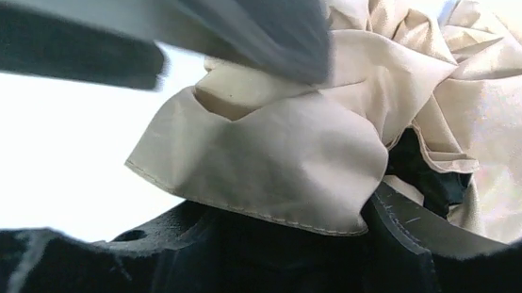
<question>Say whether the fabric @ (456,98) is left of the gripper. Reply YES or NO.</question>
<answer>NO.</answer>
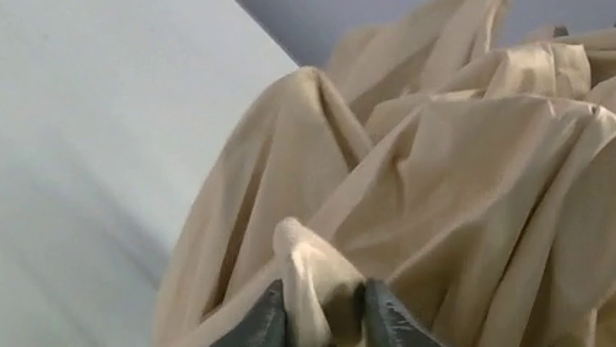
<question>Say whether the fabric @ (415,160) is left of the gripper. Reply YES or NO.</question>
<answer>NO.</answer>
